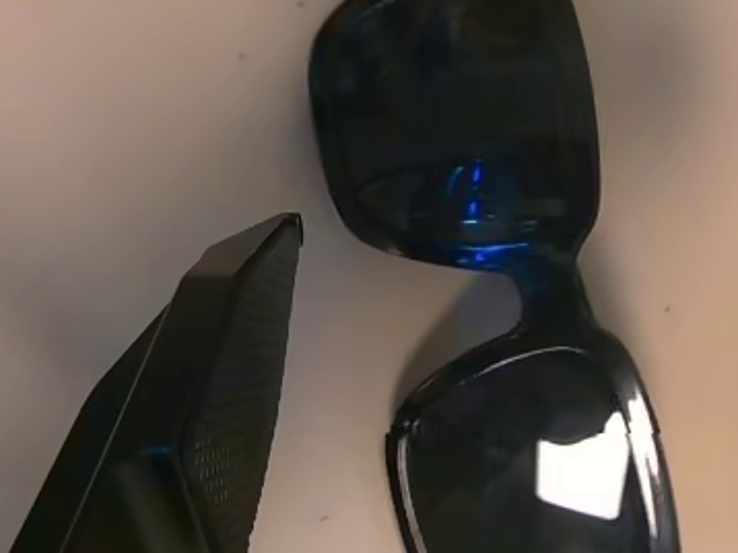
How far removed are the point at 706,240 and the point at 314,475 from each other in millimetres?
111

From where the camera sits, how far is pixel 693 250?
0.653 ft

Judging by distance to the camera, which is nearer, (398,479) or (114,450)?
(114,450)

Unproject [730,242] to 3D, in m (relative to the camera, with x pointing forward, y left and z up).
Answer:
(0.200, -0.093, 0.008)

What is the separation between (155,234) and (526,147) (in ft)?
0.27

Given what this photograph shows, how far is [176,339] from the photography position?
0.10m

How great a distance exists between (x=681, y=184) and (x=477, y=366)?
73 millimetres

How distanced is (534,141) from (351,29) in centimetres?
4.6

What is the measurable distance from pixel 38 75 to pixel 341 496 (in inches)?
4.39

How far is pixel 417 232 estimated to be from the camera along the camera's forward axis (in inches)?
6.98

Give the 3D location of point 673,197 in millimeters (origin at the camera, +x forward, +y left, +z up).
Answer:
(197, -77, 20)

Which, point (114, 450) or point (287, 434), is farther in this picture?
point (287, 434)

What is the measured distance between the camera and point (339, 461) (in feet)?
0.62

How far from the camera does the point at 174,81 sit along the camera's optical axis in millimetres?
178

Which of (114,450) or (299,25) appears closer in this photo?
(114,450)

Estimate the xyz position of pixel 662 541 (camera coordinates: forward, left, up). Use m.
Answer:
(0.183, -0.067, -0.060)

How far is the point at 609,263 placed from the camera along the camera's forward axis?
195 millimetres

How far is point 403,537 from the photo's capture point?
0.19 m

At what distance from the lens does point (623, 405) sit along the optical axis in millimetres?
178

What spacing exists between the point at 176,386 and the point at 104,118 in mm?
104

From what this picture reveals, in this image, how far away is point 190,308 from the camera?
0.332 ft
